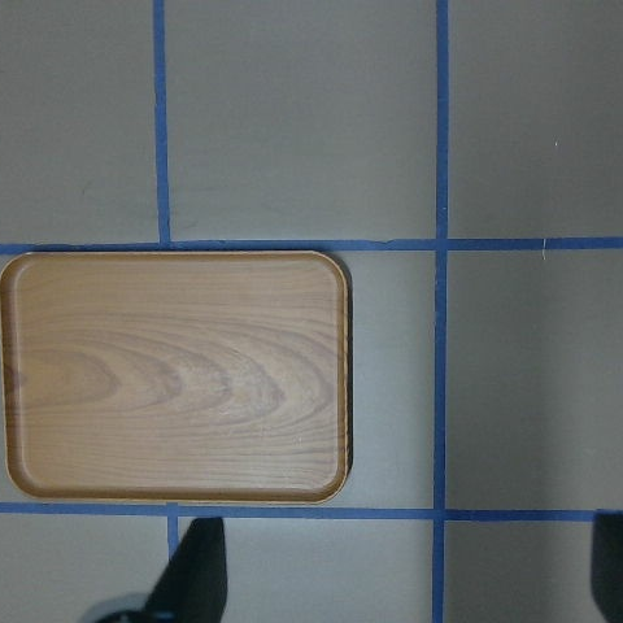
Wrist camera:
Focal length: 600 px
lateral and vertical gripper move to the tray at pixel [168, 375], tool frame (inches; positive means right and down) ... (-7.2, 1.5)
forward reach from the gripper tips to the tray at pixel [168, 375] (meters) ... 0.375
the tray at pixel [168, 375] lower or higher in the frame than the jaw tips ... higher
